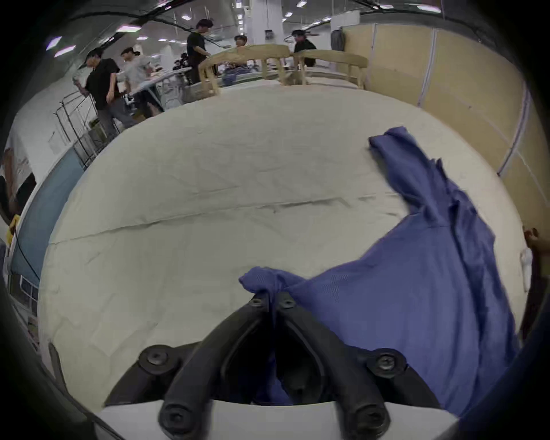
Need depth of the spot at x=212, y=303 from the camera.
0.121 m
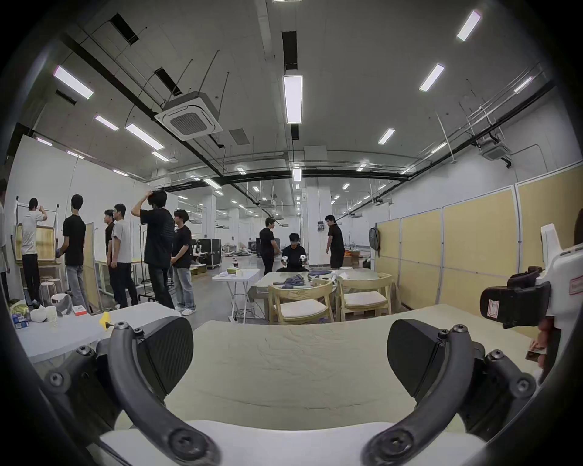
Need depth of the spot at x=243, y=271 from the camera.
2.141 m
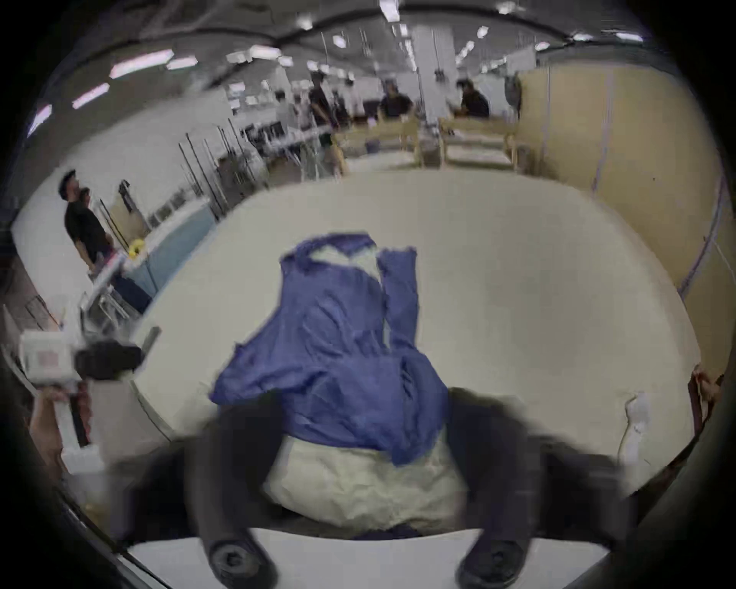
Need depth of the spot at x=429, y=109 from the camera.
4.426 m
